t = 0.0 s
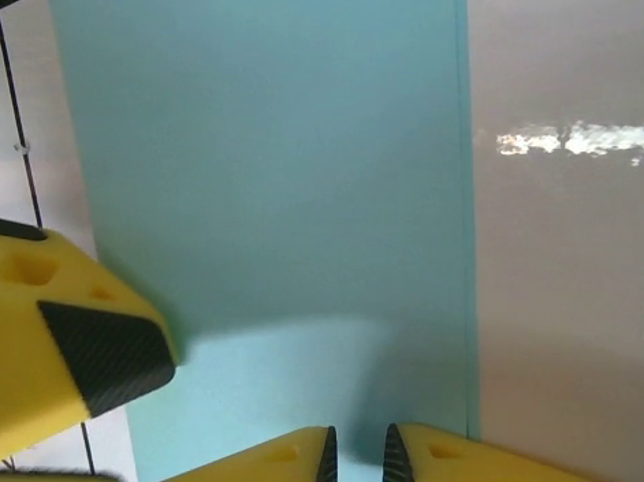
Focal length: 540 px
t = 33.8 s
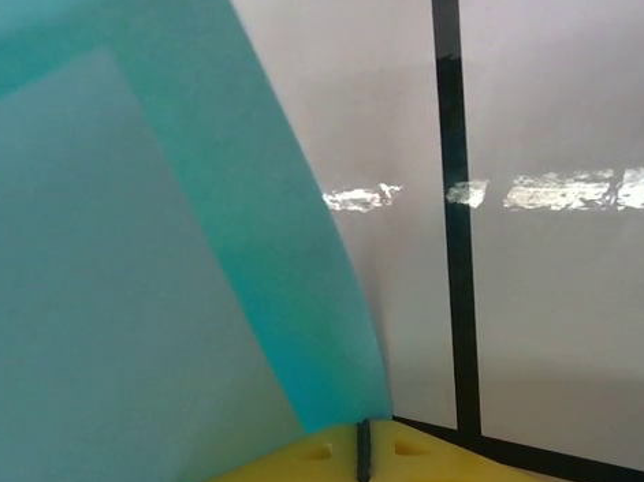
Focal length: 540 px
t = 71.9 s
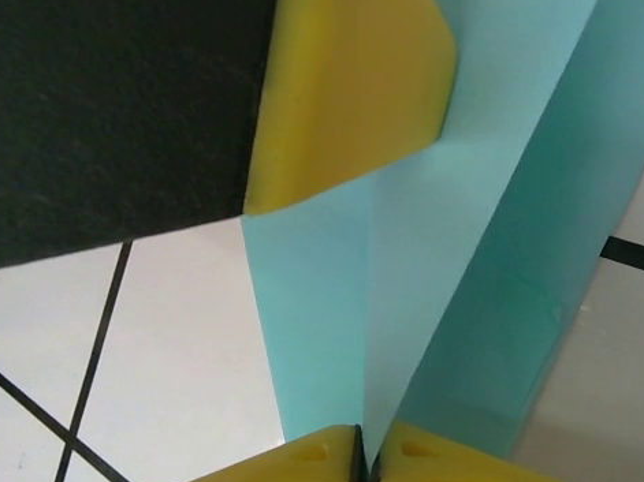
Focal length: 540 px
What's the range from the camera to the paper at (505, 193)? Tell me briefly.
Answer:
The depth is 10.0 cm.
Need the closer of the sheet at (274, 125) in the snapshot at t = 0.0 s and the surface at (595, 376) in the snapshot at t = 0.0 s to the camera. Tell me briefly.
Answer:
That would be the surface at (595, 376) in the snapshot at t = 0.0 s.
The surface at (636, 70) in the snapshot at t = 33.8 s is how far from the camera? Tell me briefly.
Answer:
I'd say 6.1 cm.
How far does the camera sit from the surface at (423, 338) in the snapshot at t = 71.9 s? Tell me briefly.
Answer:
About 10.2 cm.
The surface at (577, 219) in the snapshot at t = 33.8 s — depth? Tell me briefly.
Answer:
It's about 6.8 cm away.
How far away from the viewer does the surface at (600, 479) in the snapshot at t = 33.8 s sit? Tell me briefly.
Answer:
The surface at (600, 479) in the snapshot at t = 33.8 s sits about 7.1 cm away.
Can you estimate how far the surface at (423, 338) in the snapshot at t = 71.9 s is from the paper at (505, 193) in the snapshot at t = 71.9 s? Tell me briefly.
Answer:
Roughly 3.2 cm.
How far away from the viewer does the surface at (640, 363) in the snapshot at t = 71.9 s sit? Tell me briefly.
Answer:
Maybe 8.7 cm.
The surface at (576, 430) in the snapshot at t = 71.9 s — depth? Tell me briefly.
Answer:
Approximately 9.1 cm.
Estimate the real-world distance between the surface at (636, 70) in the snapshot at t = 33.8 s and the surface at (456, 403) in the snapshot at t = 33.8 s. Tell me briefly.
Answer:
5.3 cm or so.
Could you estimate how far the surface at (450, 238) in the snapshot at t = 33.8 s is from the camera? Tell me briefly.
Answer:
7.9 cm from the camera.
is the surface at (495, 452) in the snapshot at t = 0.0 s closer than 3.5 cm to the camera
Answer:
no
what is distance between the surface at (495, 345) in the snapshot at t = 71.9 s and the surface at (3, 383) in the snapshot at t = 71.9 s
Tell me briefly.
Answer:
I'd say 16.3 cm.
